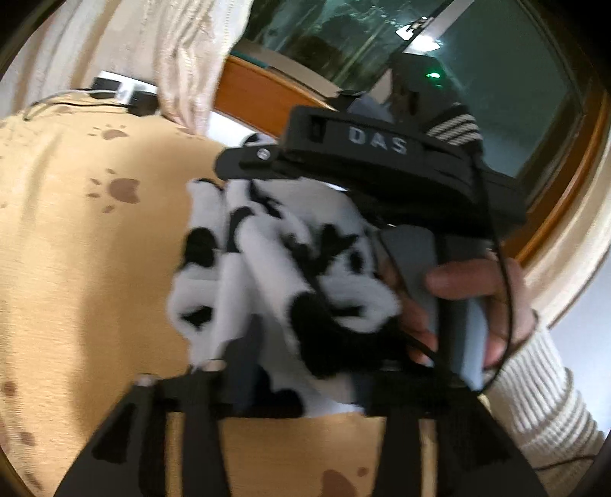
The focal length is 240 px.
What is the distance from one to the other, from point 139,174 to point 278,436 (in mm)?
273

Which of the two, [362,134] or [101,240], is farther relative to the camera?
[101,240]

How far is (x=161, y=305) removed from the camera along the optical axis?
0.438 ft

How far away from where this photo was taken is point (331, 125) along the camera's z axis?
0.073 m

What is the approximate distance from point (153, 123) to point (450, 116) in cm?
42.4

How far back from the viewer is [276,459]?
102mm

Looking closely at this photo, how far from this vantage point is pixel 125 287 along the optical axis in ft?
0.403

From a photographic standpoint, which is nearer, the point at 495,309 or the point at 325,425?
the point at 495,309

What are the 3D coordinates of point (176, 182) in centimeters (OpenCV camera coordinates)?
(-14.3, -8.8, 23.2)

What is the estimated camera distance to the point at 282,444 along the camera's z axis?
11.2cm

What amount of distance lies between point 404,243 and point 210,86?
424 millimetres

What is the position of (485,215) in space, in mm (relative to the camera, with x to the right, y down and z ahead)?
(78, -19, 76)

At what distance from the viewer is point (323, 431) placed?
133 mm

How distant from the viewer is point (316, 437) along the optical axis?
0.127m

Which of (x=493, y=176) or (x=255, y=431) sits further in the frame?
(x=255, y=431)

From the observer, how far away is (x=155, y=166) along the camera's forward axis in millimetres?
226

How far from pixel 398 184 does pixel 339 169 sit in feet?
0.079

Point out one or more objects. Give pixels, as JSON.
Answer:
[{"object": "tan paw-print bed cover", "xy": [76, 249]}]
